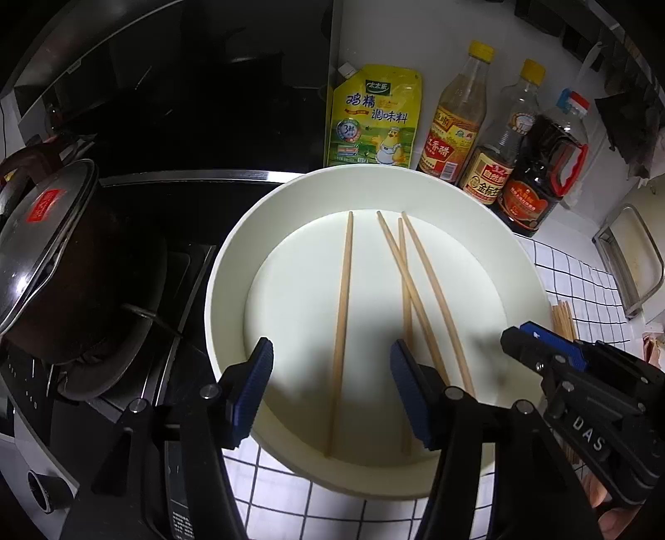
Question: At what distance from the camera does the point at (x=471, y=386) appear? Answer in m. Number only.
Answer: 0.19

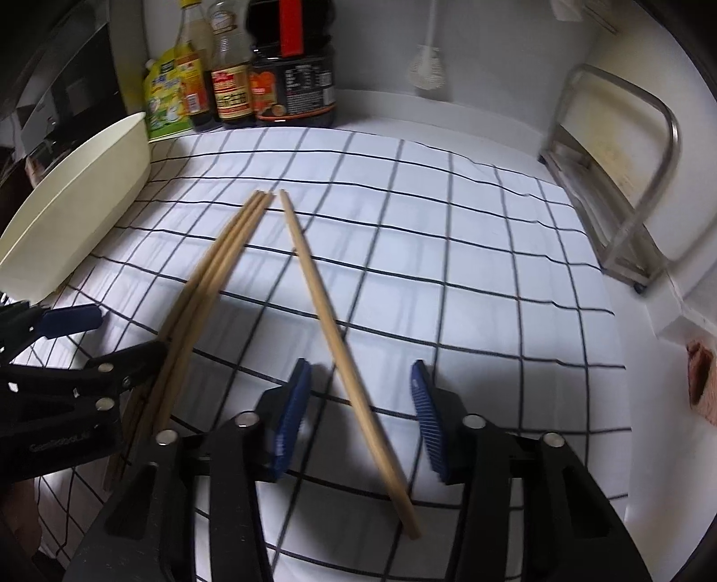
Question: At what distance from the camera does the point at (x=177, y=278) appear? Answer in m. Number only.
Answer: 0.15

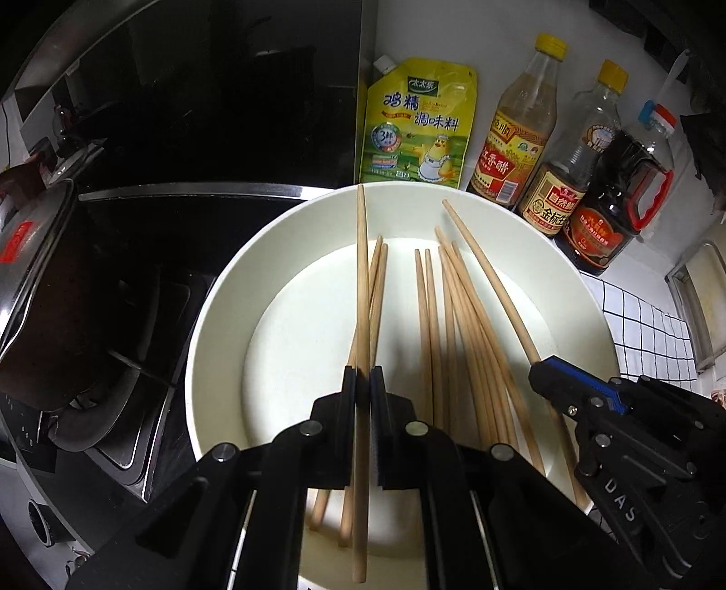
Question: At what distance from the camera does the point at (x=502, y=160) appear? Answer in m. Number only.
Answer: 0.24

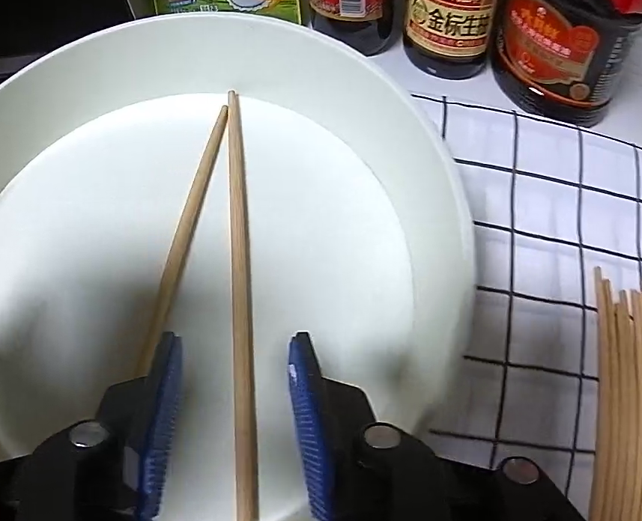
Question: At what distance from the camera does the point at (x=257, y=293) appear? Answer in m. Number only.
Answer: 0.21

